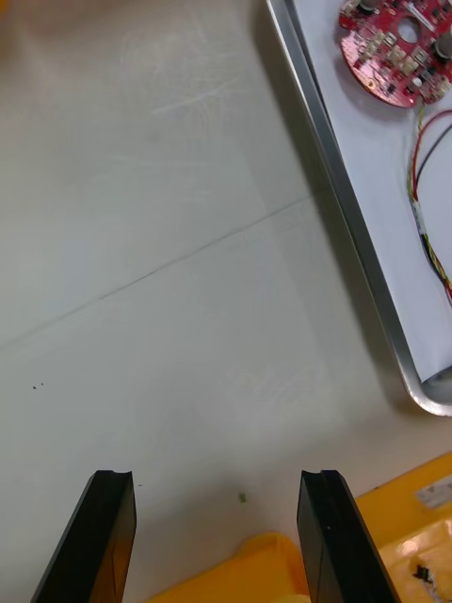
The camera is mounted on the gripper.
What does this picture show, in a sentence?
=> It shows a pale, scuffed work surface seen past two dark gripper fingers, with a metal-rimmed tray holding a red circuit board and wires at the right and yellow bins along the bottom.
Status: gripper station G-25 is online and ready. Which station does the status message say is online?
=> Station G-25
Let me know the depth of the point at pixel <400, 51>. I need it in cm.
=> about 25.0 cm
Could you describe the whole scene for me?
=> Two dark gripper fingers reach in from the bottom over a mostly empty, pale grey surface with a thin line running across it. At the right is a metal-rimmed tray lined with white, holding a round red circuit board and a bundle of coloured wires. Yellow bins sit along the bottom, and the one at the right has small parts in it.
